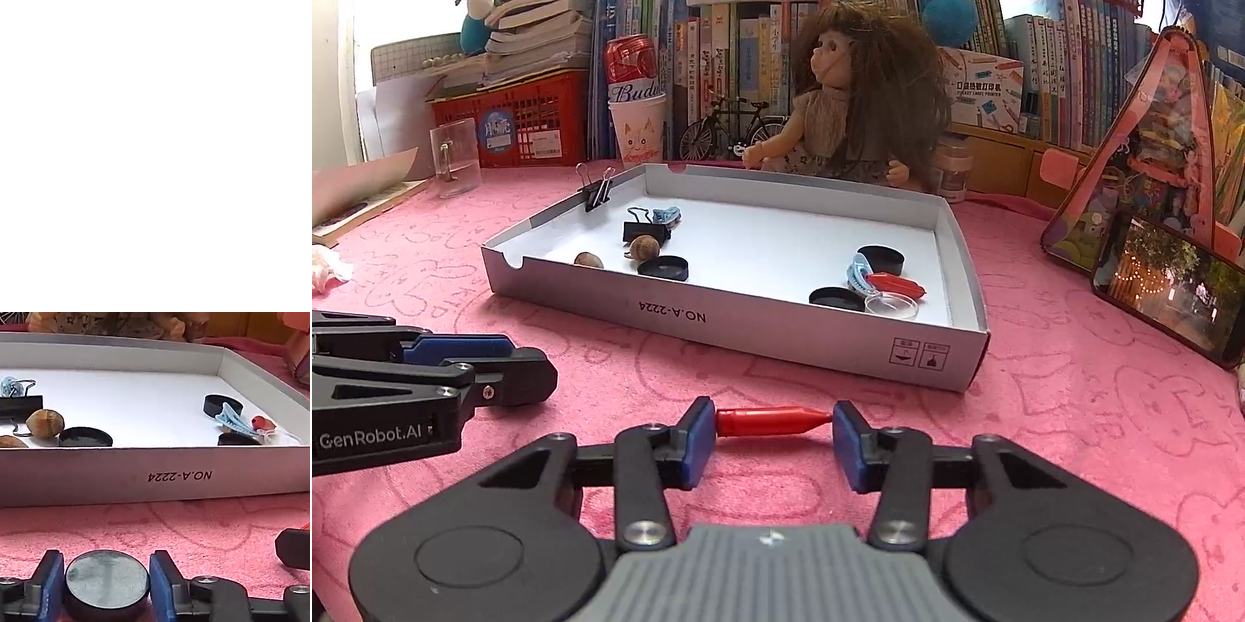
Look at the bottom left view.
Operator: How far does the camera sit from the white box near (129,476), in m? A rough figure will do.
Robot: 0.22 metres
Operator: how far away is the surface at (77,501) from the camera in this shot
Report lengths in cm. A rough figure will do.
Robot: 22 centimetres
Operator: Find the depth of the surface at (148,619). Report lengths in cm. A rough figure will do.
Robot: 16 centimetres
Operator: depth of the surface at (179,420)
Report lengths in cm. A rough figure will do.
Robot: 34 centimetres
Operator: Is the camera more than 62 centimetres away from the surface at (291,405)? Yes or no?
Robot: no
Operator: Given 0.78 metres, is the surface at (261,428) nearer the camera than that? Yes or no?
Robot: yes
